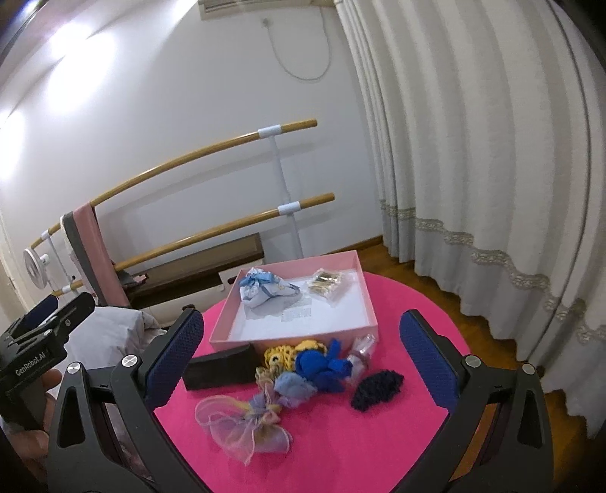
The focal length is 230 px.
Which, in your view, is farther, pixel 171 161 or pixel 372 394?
pixel 171 161

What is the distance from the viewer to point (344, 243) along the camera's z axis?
79.76 inches

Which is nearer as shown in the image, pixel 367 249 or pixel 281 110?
pixel 281 110

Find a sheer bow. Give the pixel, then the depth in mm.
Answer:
(242,421), 235 mm

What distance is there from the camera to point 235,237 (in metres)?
1.703

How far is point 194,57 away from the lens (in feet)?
3.651

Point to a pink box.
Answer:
(366, 303)

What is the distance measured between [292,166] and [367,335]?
1514mm

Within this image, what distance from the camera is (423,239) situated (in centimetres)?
134.5

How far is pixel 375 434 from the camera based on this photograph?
0.214 m

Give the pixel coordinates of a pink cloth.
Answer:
(398, 436)

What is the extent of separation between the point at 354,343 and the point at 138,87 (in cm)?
191.5

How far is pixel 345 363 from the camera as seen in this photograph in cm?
26.5

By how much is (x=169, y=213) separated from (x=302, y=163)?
1.044 meters

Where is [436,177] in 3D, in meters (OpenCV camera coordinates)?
(0.770, -0.377, 1.118)

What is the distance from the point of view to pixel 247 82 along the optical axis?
1.308 meters

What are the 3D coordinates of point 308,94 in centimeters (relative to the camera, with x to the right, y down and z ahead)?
(6.0, -109.4, 145.0)

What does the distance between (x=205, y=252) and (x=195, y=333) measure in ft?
5.400

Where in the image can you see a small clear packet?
(326, 282)

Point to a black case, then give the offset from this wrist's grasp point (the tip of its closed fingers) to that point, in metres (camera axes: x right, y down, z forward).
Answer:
[222, 370], offset (-0.127, 0.166, 0.194)

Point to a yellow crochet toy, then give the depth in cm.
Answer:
(282, 355), 33.5 cm

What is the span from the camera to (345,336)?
0.340 meters
